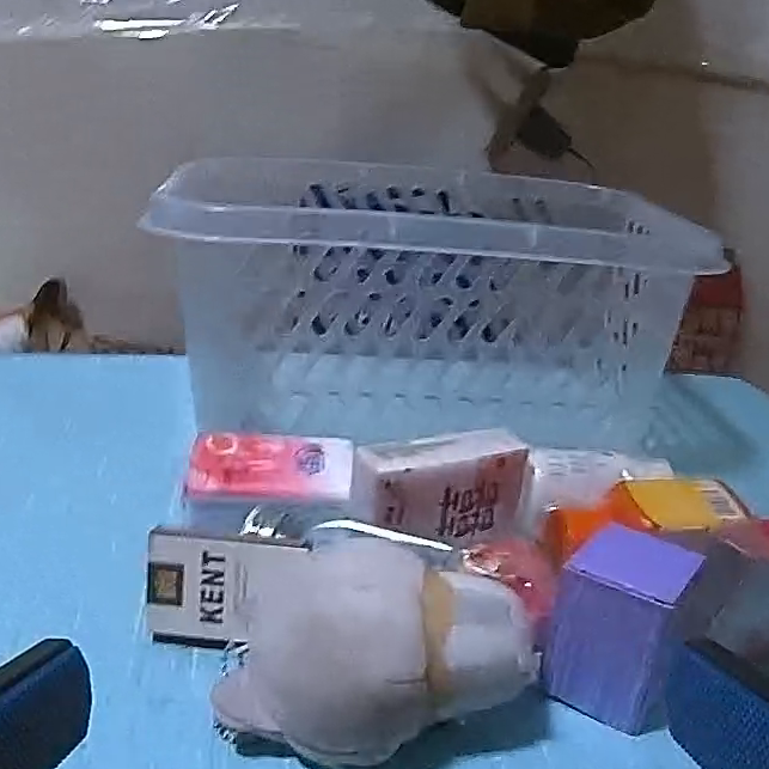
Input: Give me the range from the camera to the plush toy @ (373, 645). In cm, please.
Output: 24.1 centimetres
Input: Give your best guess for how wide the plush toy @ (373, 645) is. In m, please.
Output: 0.076 metres
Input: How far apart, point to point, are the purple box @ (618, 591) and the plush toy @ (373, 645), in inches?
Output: 3.1 inches
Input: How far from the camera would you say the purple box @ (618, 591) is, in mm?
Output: 262 millimetres
